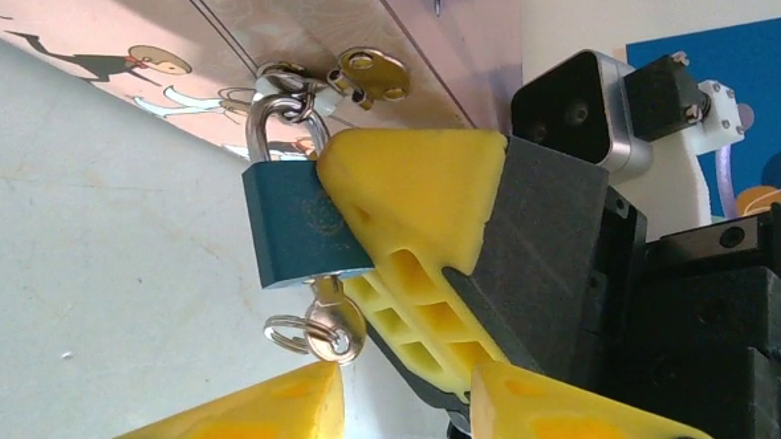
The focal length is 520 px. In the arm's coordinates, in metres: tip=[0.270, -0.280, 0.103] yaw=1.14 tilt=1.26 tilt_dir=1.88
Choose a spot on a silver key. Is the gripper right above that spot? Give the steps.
Silver key: at (324, 326)
Spot straight below the gripper: (81, 373)
Offset right in the image ≈ 0.002 m
Offset up in the image ≈ 0.011 m
Image right, in the arm's axes = (cos(yaw), sin(yaw)) = (cos(1.14), sin(1.14)) = (0.418, 0.909)
Image up, in the arm's axes = (-sin(yaw), cos(yaw)) = (-0.909, 0.418)
Move = offset right × image right + offset up × image up = 0.002 × (0.418, 0.909) + 0.011 × (-0.909, 0.418) = (-0.009, 0.006) m
New position = tip + move = (0.270, -0.280) + (-0.009, 0.006) = (0.261, -0.274) m
Length of the move = √((-0.009)² + 0.006²) = 0.011 m
Lined up (within 0.02 m)? 0.011 < 0.02, so yes
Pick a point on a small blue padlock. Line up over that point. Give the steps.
Small blue padlock: at (292, 236)
Spot straight below the gripper: (81, 373)
Offset right in the image ≈ -0.004 m
Offset up in the image ≈ 0.029 m
Image right, in the arm's axes = (cos(yaw), sin(yaw)) = (cos(1.14), sin(1.14)) = (0.418, 0.909)
Image up, in the arm's axes = (-sin(yaw), cos(yaw)) = (-0.909, 0.418)
Move = offset right × image right + offset up × image up = -0.004 × (0.418, 0.909) + 0.029 × (-0.909, 0.418) = (-0.028, 0.008) m
New position = tip + move = (0.270, -0.280) + (-0.028, 0.008) = (0.242, -0.272) m
Length of the move = √((-0.028)² + 0.008²) = 0.029 m
Lined up already (within 0.02 m)? 0.029 ≥ 0.02, so no
